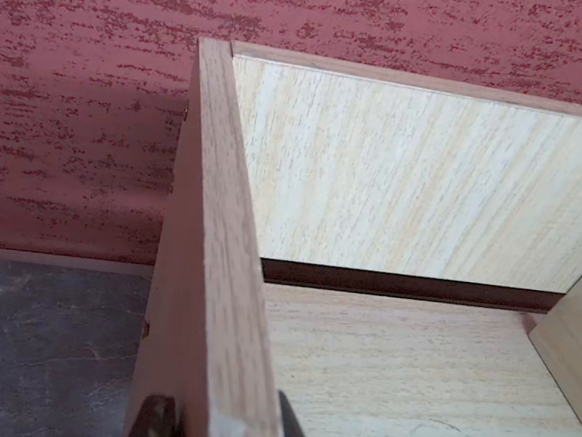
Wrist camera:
Out of the spot at (283, 122) and the spot at (228, 239), which one is the farther away?
Answer: The spot at (283, 122).
How far from the camera would you say the spot at (213, 349) is?
Answer: 8.1 cm.
Who's closer to the camera, the spot at (508, 405) or the spot at (199, 366)?
Answer: The spot at (199, 366).
